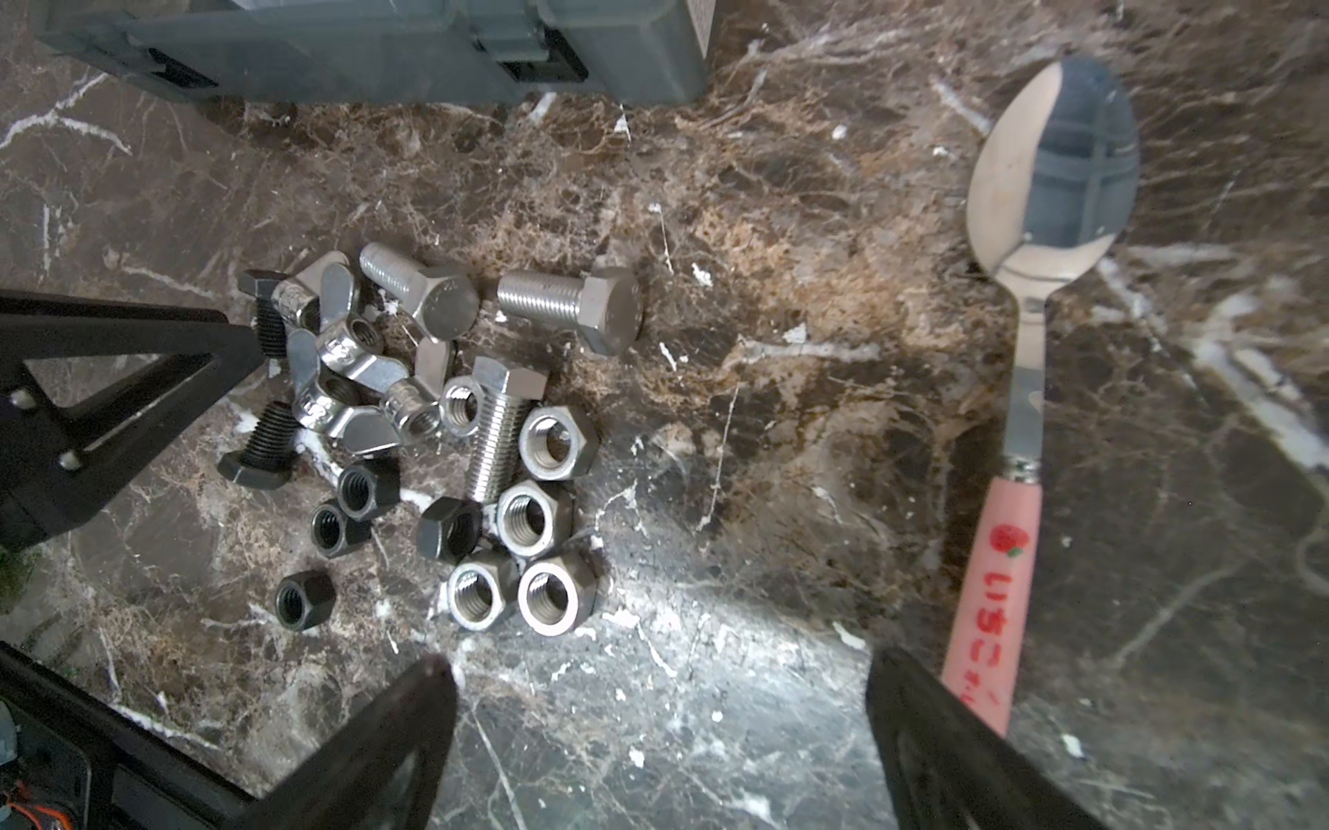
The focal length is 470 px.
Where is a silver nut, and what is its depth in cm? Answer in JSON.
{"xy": [551, 419], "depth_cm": 16.2}
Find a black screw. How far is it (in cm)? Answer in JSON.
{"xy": [256, 465], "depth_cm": 20.3}
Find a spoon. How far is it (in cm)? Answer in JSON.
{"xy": [1059, 162], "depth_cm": 10.8}
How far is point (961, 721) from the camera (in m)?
0.072
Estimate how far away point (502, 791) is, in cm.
17.7
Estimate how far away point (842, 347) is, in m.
0.141
